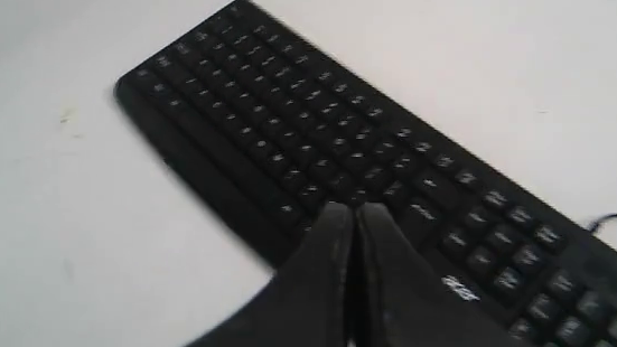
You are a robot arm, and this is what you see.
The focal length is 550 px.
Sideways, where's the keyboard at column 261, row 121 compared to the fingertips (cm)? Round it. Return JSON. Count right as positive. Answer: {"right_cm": -6}
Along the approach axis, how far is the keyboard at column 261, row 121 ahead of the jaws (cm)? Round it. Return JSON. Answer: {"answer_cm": 29}
